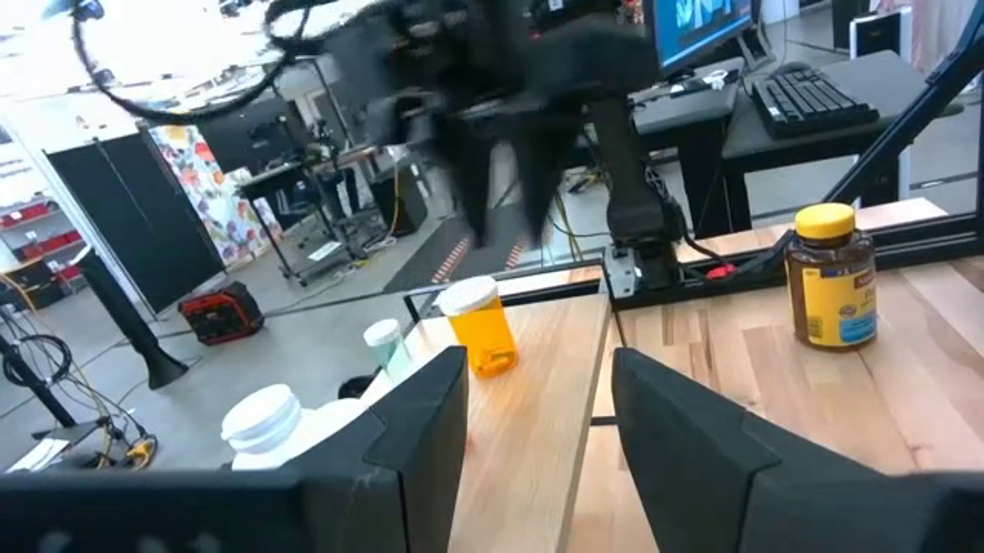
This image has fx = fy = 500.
The distance separating the orange bottle seen at column 485, row 332 from the fingertips is 25.7 cm.
Projected onto the approach axis, the distance from the fingertips to the board seen at column 537, row 346 comes to 25.5 cm.
